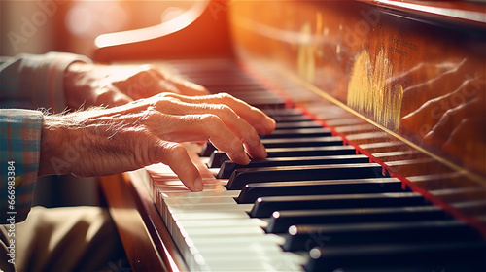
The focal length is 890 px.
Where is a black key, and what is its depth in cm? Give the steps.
Pixel: (352, 216)
Opposite edges: (270, 220), (449, 216)
Size in pixels = sqrt((449 - 270)**2 + (220 - 216)**2) = 179 px
True size ~ 8.5 cm
Distance = focal length * true size / size in pixels = 890 * 8.5 / 179 = 42.3 cm
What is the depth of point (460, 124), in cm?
41.4
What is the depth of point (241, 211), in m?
0.449
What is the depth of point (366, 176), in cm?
48.4
